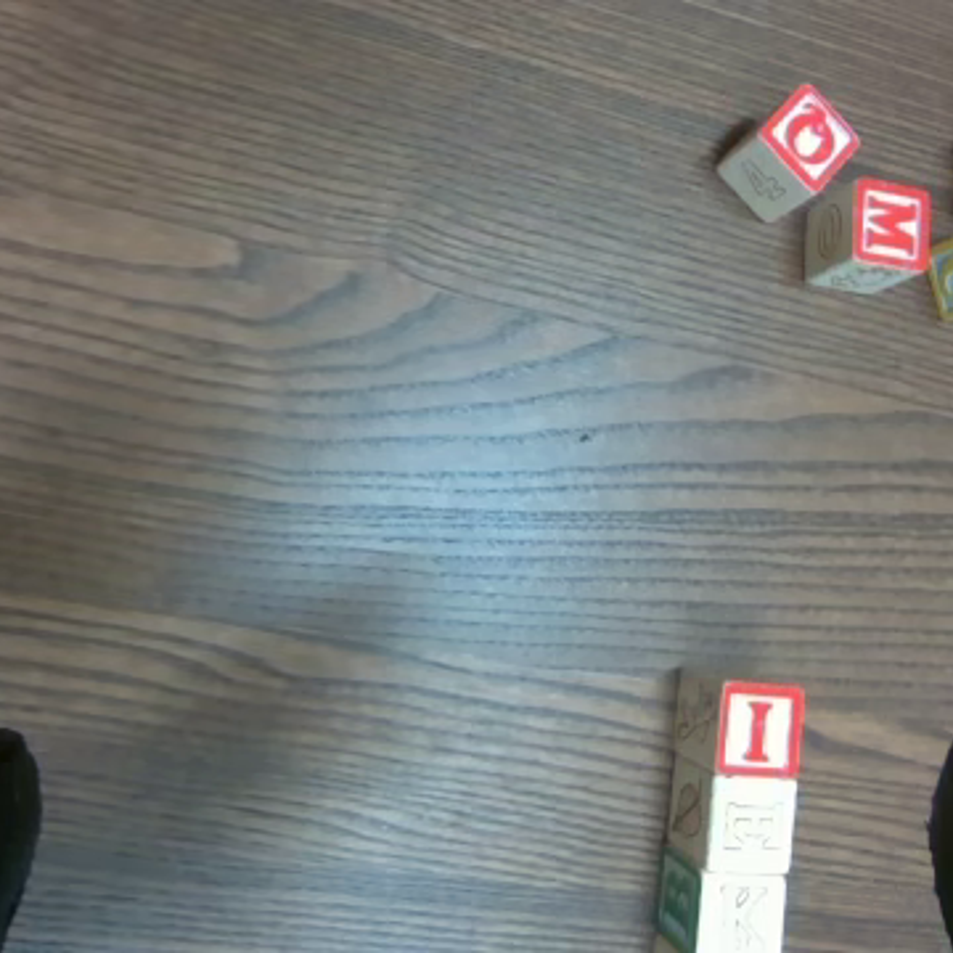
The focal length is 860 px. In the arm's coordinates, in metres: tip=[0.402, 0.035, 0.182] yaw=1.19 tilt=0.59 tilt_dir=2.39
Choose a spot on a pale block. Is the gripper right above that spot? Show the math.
Pale block: at (753, 821)
Going straight down, the gripper lands at: (333, 631)
Offset right in the picture: about 0.133 m
Offset up in the picture: about -0.060 m
Picture right, in the arm's axes = (cos(yaw), sin(yaw)) = (cos(1.19), sin(1.19)) = (0.372, 0.928)
Picture up, in the arm's axes = (-sin(yaw), cos(yaw)) = (-0.928, 0.372)
Move = offset right * picture right + offset up * picture up = 0.133 * (0.372, 0.928) + (-0.060) * (-0.928, 0.372) = (0.105, 0.101) m
New position = tip + move = (0.402, 0.035) + (0.105, 0.101) = (0.507, 0.136) m
Distance to move = sqrt(0.105^2 + 0.101^2) = 0.146 m
Lined up (within 0.02 m)? 0.146 >= 0.02, so no
